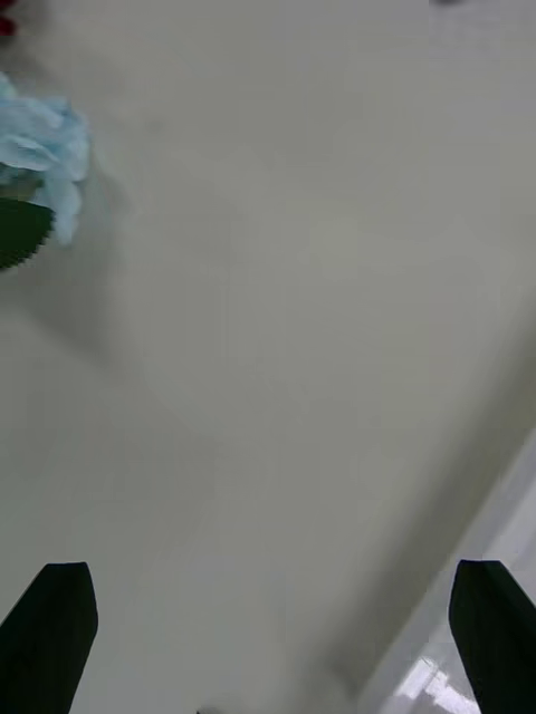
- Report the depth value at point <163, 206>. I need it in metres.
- Looking through the camera, point <163, 206> is about 0.26 metres away.
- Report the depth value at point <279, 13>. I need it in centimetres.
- From the viewpoint of this photo, point <279, 13> is 24 centimetres away.
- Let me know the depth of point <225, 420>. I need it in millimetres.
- Point <225, 420> appears at a camera distance of 261 millimetres.
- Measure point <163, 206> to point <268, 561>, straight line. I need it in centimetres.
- Going straight from point <163, 206> to point <268, 561> covers 22 centimetres.
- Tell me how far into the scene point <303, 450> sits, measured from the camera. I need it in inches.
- Point <303, 450> sits 10 inches from the camera.
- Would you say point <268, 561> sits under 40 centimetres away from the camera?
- yes
